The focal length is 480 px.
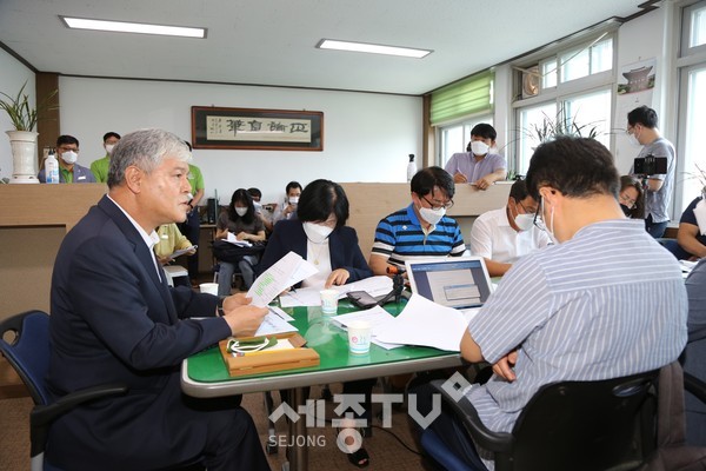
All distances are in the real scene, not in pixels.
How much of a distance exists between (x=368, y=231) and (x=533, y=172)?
7.21 feet

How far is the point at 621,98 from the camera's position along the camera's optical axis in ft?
15.5

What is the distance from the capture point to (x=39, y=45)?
207 inches

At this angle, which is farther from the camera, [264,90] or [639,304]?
[264,90]

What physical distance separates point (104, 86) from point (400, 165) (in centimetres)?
471

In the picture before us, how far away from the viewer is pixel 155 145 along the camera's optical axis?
1.40 m

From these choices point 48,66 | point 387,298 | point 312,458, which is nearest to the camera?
point 387,298

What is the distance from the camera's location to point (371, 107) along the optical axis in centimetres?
798

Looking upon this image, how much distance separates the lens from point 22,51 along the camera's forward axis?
5.46 meters

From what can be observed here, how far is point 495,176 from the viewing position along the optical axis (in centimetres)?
385

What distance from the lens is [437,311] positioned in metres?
1.58

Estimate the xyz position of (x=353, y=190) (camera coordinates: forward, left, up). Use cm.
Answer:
(334, 0, 32)

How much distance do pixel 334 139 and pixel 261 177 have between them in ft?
4.47

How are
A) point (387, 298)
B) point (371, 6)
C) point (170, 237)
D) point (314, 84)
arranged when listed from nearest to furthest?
point (387, 298) < point (170, 237) < point (371, 6) < point (314, 84)

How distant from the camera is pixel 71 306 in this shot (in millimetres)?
1234

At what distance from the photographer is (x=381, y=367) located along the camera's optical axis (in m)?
1.22

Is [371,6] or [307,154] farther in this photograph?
[307,154]

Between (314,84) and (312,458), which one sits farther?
(314,84)

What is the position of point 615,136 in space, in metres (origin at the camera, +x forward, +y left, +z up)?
(4.82, -2.66, 1.01)

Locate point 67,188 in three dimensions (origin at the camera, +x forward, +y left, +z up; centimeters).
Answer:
(248, 149, 24)

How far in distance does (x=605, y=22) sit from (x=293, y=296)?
448 cm

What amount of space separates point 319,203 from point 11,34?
15.3 ft

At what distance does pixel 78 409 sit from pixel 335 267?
138 centimetres
